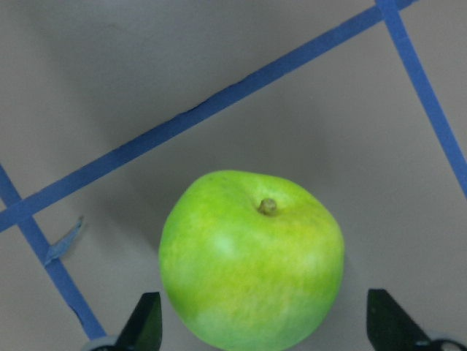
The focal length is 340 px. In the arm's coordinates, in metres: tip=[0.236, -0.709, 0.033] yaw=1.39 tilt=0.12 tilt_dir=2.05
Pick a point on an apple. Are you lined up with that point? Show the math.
Apple: pixel (252, 248)
Going straight down, the gripper lands at: (261, 298)
Error right in the image ≈ -0.006 m
Error up in the image ≈ 0.027 m
Image right, in the arm's axes = (cos(yaw), sin(yaw)) = (cos(1.39), sin(1.39)) = (0.180, 0.984)
Image up, in the arm's axes = (-sin(yaw), cos(yaw)) = (-0.984, 0.180)
Move = error right × image right + error up × image up = -0.006 × (0.180, 0.984) + 0.027 × (-0.984, 0.180) = (-0.028, -0.001) m
Goal = tip + move = (0.236, -0.709) + (-0.028, -0.001) = (0.208, -0.710) m
Length of the move = √((-0.028)² + (-0.001)²) = 0.028 m
Lined up (within 0.02 m)? 0.028 ≥ 0.02, so no
